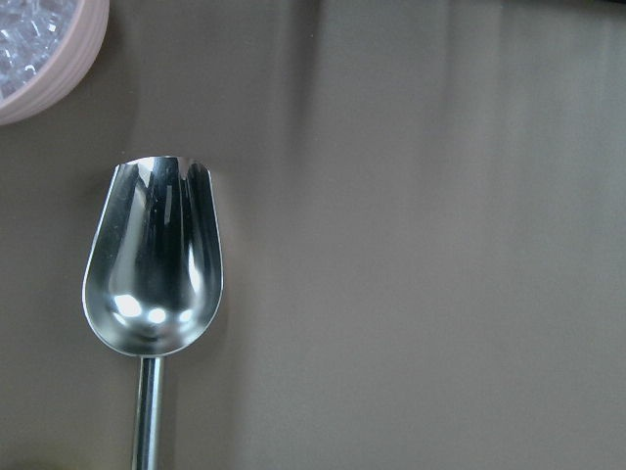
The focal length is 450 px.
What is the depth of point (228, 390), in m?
0.36
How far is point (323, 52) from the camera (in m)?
0.35
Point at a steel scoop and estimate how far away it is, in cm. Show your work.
Pixel: (152, 259)
Endpoints: (82, 295), (207, 326)
Size in pixels = √((207 - 82)² + (326 - 295)²) = 129 px
Real size ≈ 9.0 cm
Depth = focal length · real size / size in pixels = 450 · 9.0 / 129 = 31.4 cm
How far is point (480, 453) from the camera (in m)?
0.37
